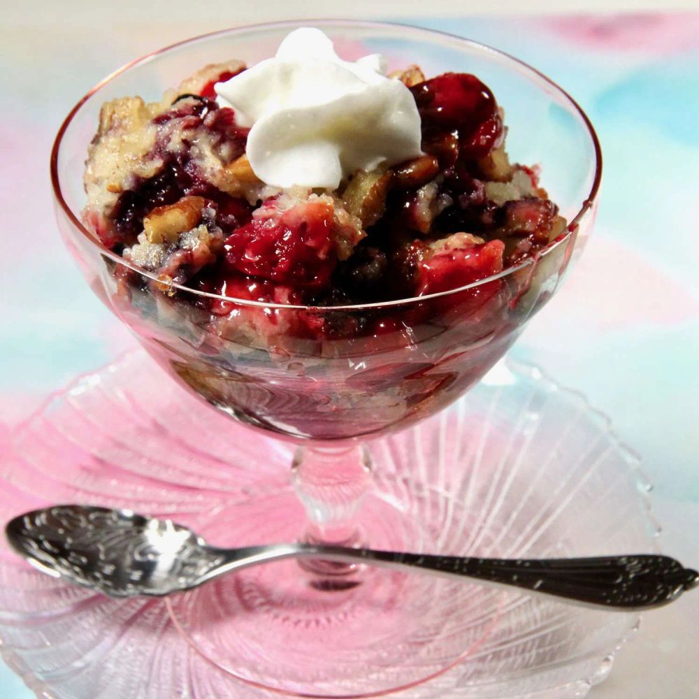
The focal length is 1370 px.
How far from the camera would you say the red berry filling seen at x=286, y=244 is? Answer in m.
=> 0.230
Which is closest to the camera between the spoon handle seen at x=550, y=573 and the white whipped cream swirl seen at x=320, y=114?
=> white whipped cream swirl
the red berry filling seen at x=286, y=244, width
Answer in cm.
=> 1.8
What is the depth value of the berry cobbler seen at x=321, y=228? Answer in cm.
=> 23.2
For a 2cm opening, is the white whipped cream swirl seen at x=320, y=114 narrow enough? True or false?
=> False.
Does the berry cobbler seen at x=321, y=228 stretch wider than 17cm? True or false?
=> False.
